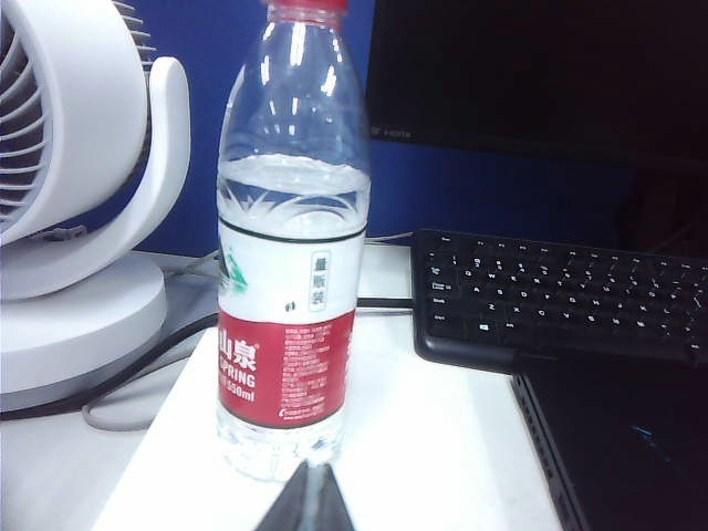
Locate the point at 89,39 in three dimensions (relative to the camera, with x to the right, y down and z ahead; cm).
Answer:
(-15.7, -13.1, 28.9)

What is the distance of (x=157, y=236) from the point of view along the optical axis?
1.931 ft

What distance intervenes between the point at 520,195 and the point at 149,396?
407mm

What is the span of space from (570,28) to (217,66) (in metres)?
0.323

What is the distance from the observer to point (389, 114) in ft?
1.301

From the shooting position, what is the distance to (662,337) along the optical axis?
1.220 ft

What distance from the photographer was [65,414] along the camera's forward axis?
0.330 m

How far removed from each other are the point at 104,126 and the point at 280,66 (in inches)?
7.08

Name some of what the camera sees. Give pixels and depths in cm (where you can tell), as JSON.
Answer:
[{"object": "water bottle", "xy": [290, 245]}, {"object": "white fan", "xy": [77, 199], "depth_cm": 31.9}]

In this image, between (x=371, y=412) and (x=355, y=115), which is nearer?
(x=355, y=115)

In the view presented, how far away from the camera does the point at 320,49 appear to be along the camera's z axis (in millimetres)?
184

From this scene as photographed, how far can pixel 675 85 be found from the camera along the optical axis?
14.93 inches

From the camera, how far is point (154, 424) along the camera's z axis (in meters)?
0.265

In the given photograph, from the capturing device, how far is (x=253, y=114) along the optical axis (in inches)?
7.24

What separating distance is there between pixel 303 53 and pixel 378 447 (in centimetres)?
20.0

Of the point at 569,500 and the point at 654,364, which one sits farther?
the point at 654,364

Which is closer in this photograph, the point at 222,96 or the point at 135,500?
the point at 135,500

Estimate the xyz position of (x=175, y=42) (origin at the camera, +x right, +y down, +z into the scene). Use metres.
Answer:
(-0.183, -0.219, 0.492)
